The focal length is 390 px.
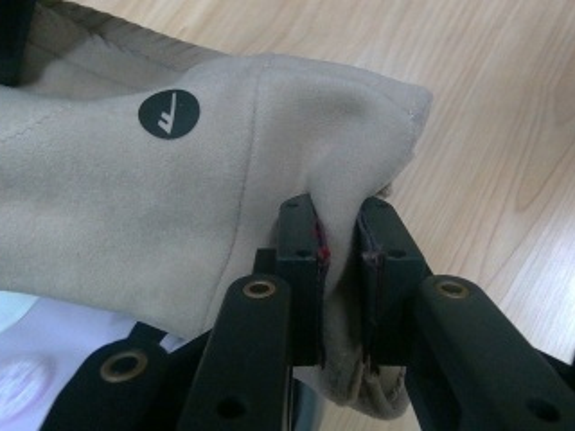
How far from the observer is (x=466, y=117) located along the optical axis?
232 millimetres

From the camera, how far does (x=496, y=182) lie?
214mm

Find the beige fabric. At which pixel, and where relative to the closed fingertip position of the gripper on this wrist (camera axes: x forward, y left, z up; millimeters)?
(139, 180), offset (0, 55, 18)

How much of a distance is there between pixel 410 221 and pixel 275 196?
0.13 m

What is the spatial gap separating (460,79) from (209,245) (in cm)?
20.7

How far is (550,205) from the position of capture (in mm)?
202

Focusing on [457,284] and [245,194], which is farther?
[245,194]

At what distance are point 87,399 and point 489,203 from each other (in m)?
0.21

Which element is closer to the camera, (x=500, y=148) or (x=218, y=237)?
(x=218, y=237)

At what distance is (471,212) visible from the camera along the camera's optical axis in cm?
21.2

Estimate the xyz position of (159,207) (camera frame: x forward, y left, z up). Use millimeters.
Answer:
(114, 37, 2)

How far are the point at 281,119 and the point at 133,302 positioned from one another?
6.8 cm

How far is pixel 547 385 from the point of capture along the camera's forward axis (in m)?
0.05

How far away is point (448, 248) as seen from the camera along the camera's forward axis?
20.9 cm

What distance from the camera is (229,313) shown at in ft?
0.21

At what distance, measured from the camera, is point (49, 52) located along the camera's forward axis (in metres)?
0.12

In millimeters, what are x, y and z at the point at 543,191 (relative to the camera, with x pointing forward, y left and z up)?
(206, -138, 13)

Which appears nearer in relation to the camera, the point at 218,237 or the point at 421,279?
the point at 421,279
